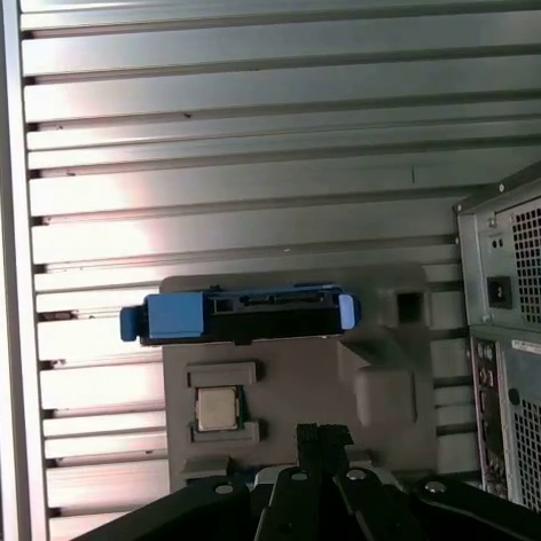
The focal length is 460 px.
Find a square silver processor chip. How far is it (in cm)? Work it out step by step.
Position in the image: (217, 404)
Edges: (217, 387), (217, 430)
Size in pixels = 430 - 387 = 43 px
Real size ~ 3.2 cm
Distance from the camera = focal length * real size / size in pixels = 460 * 3.2 / 43 = 34.2 cm
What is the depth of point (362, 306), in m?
0.374
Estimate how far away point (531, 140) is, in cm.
38.9
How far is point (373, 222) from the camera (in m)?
0.383
